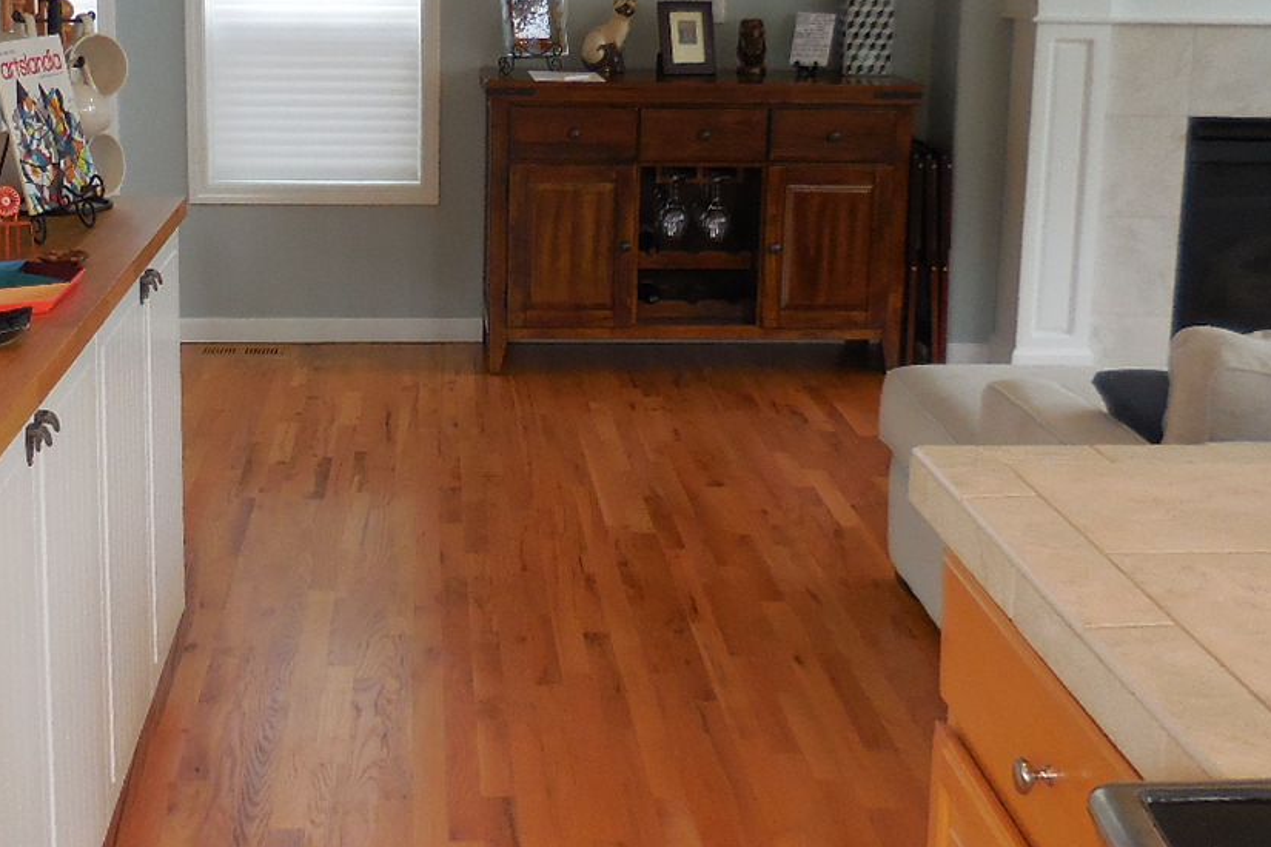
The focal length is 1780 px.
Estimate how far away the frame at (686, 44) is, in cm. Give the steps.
Edges: (687, 0), (686, 76)
True size: about 25.6 cm
Size in the image = sqrt((687 - 686)^2 + (76 - 0)^2) = 76 px
Depth = focal length * true size / size in the image = 1780 * 25.6 / 76 = 599.6 cm
